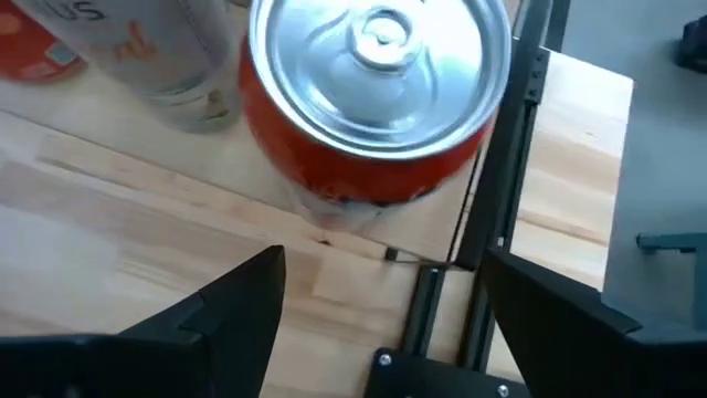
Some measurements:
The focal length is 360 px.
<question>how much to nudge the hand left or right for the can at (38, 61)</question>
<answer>Probably 6.3 inches left.</answer>
